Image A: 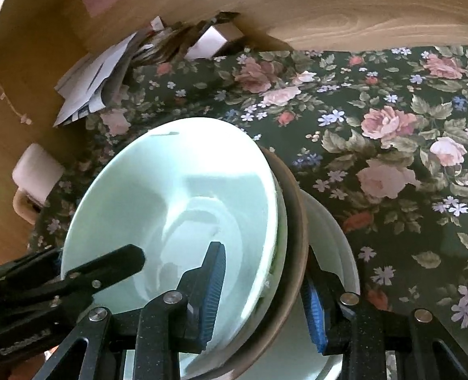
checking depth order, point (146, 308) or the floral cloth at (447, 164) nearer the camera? point (146, 308)
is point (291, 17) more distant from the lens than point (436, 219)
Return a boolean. true
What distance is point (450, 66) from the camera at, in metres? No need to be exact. approximately 0.21 m
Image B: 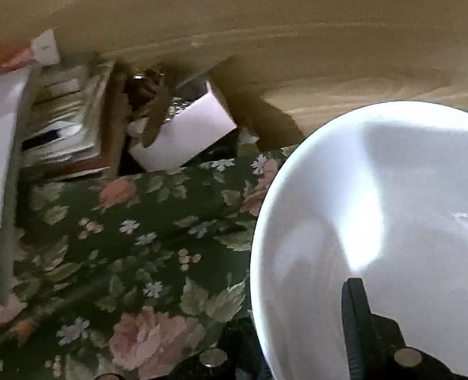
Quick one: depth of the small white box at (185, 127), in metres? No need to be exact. approximately 0.23 m
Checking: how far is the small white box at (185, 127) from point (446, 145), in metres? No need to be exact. approximately 0.16 m
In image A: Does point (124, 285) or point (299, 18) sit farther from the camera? point (299, 18)
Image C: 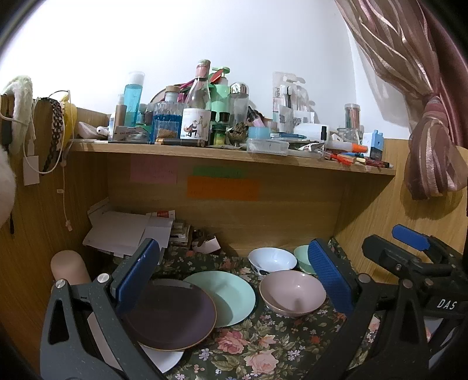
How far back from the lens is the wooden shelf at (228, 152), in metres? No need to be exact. approximately 0.27 m
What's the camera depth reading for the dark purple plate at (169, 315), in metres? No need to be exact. approximately 0.29 m
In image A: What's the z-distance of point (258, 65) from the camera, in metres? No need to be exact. approximately 0.31 m
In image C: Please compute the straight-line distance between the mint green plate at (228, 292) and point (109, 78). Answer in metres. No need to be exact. approximately 0.72 m
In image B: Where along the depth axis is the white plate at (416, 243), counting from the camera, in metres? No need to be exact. approximately 0.13 m
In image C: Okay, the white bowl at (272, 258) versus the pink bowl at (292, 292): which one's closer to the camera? the pink bowl
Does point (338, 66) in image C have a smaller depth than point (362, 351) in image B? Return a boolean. false
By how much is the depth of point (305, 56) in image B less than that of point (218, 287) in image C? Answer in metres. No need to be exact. 0.12 m
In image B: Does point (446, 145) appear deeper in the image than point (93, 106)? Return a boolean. false
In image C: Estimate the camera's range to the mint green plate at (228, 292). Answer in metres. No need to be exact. approximately 0.39 m
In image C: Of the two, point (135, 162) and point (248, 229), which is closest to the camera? point (135, 162)
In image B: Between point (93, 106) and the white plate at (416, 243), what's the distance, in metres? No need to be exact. approximately 0.20 m
